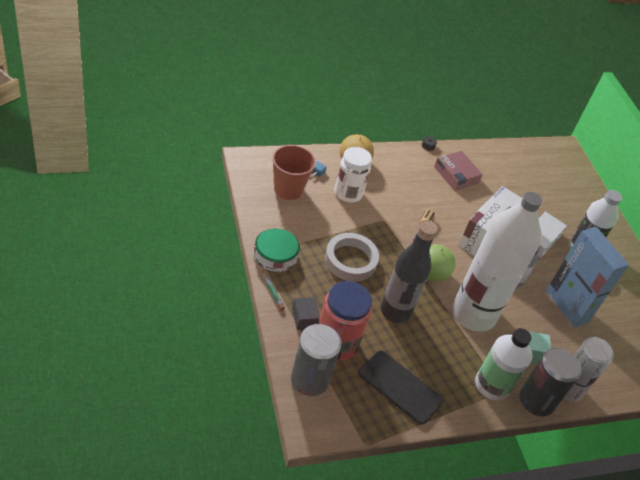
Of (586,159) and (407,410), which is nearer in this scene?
(407,410)

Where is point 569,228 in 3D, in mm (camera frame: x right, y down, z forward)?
(530, -24, 1725)

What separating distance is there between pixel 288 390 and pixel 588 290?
581mm

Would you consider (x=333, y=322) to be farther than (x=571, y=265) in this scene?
No

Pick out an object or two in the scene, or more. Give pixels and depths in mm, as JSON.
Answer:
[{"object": "cup", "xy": [294, 164], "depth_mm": 1658}, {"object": "can", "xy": [276, 249], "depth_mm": 1508}]

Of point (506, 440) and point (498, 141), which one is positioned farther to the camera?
point (506, 440)

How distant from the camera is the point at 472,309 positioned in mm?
1465

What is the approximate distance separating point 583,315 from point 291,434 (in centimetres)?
60.3

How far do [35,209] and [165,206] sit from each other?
407mm

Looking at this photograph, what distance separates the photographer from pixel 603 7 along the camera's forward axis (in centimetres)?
400.2

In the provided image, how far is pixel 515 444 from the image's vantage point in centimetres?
230.0

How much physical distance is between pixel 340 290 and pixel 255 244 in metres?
0.240

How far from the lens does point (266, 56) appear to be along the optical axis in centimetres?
330.1

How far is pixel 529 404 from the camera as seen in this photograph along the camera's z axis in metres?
1.389

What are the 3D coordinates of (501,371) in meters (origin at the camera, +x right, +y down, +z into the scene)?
(0.301, 0.218, 1.349)

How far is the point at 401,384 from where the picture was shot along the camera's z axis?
138.9 cm

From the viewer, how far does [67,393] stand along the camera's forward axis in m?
2.181

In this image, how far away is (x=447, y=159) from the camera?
176.3cm
